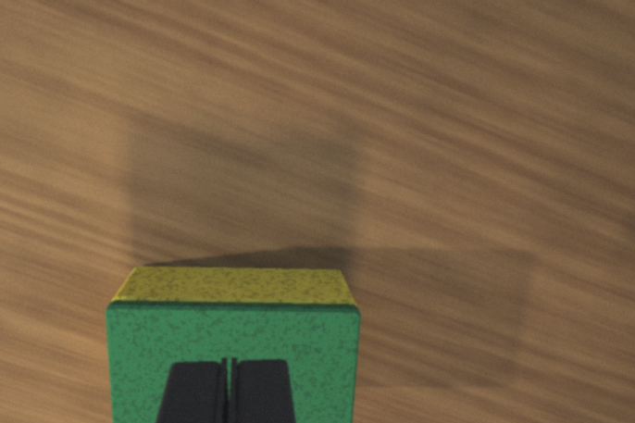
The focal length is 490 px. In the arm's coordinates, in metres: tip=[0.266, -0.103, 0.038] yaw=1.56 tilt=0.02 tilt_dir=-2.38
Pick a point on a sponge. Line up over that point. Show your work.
Sponge: pixel (241, 328)
Spot straight below the gripper: (236, 317)
Error right in the image ≈ 0.001 m
Error up in the image ≈ -0.004 m
Image right, in the arm's axes = (cos(yaw), sin(yaw)) = (cos(1.56), sin(1.56)) = (0.011, 1.000)
Image up, in the arm's axes = (-sin(yaw), cos(yaw)) = (-1.000, 0.011)
Move = error right * image right + error up * image up = 0.001 * (0.011, 1.000) + (-0.004) * (-1.000, 0.011) = (0.004, 0.001) m
Target = tip + move = (0.266, -0.103) + (0.004, 0.001) = (0.270, -0.102) m
Length of the move = sqrt(0.004^2 + 0.001^2) = 0.004 m
Lined up before the move (within 0.02 m)? 0.004 < 0.02, so yes
